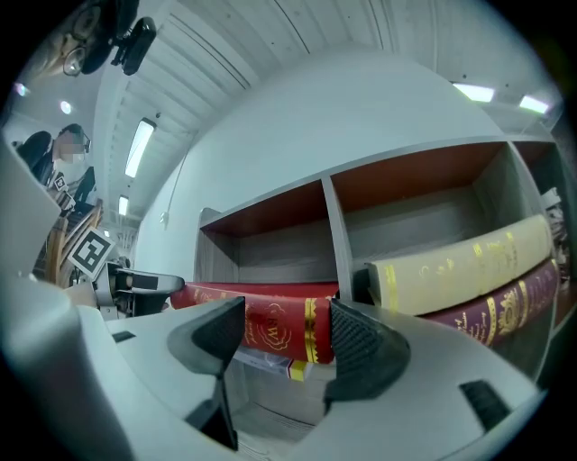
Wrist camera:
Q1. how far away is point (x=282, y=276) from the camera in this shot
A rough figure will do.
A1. 31 centimetres

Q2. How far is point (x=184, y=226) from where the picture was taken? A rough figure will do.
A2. 70 centimetres

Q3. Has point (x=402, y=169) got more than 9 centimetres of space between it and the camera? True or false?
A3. true

